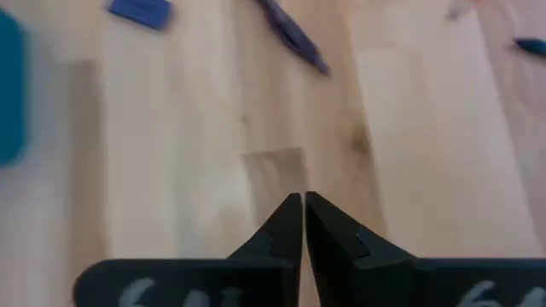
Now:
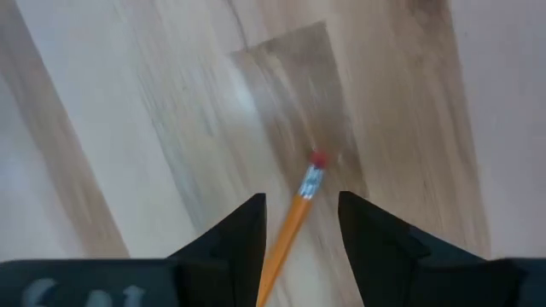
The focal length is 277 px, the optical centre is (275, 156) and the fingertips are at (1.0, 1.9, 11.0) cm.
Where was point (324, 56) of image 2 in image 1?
[300, 167]
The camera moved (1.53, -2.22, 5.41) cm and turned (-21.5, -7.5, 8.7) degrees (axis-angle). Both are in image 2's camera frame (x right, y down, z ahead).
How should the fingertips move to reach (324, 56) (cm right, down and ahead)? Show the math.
In image 1: (300, 167)
Lens distortion: small
Without the rotation = (300, 167) rotated by (21.5, 7.5, -8.7) degrees = (333, 51)
Shift in x = 333 - 324 = 9 px, too small to triangulate
Depth by eye: about 11.1 cm
Right of the camera = (x - centre x) * depth / focal length = (324 - 275) * 11.1 / 277 = 2.0 cm
Down from the camera = (y - centre y) * depth / focal length = (56 - 156) * 11.1 / 277 = -4.0 cm
Offset = (right, down, depth) - fingertips = (2.0, -4.0, 11.1) - (1.0, 1.9, 11.0) = (1.0, -5.9, 0.1) cm
Would closing now pinch that exact spot? no
